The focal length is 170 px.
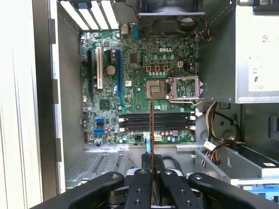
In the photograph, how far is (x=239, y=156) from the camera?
294mm

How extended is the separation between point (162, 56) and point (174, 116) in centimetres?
13.2

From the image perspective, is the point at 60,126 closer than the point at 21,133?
Yes

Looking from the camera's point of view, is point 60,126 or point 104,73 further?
point 104,73

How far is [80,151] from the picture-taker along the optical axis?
14.16 inches

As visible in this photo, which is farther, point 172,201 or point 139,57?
point 139,57

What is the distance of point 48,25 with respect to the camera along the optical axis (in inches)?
8.38

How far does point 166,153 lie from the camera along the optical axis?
398mm

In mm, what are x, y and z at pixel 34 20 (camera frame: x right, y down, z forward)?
(-131, -107, 211)

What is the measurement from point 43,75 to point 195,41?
304 millimetres

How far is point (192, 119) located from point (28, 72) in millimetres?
374

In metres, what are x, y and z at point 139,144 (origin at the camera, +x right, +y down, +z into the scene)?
(0.001, 0.087, 0.394)

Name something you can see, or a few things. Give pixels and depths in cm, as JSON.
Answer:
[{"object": "motherboard", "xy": [131, 65], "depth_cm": 37.2}]

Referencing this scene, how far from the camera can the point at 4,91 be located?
38.2 cm

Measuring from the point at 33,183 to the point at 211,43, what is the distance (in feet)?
1.60

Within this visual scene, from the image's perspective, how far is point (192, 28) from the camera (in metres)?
0.28

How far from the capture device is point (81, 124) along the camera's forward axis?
0.37m

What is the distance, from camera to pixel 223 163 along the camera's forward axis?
1.151ft
